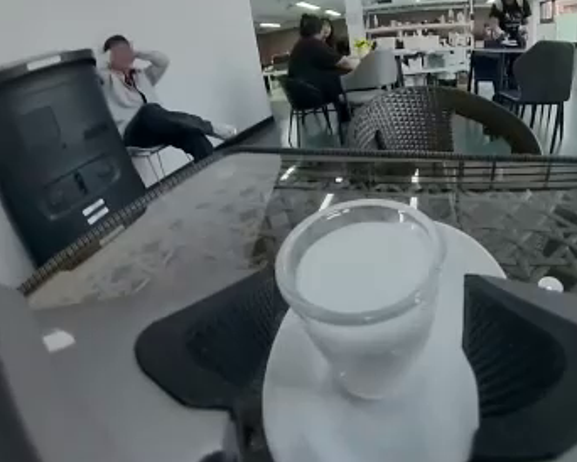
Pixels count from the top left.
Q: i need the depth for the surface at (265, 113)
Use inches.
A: Roughly 115.2in.
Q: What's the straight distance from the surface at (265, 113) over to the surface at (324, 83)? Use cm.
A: roughly 141.0cm
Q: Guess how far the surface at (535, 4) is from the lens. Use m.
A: I'd say 2.567m.
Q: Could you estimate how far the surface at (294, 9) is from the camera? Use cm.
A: It's 473.0cm away.
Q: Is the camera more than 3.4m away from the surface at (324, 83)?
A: no
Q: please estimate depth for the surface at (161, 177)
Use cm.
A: I'd say 198.9cm.
